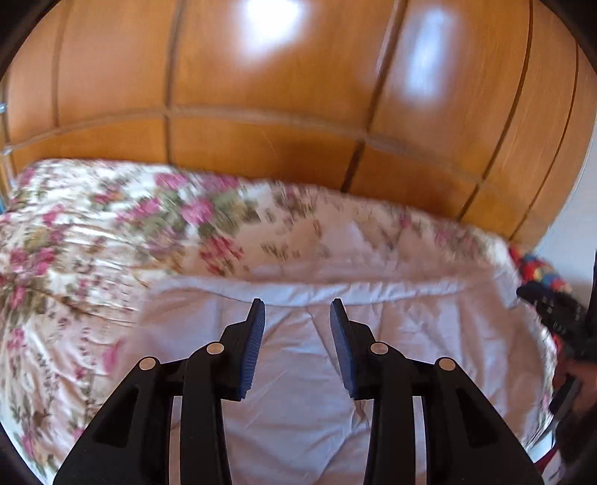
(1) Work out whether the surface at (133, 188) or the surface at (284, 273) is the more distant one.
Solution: surface at (133, 188)
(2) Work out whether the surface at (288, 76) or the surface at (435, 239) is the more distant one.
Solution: surface at (435, 239)
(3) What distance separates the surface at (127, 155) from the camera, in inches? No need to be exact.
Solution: 15
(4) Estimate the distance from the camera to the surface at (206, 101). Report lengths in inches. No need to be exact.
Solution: 13
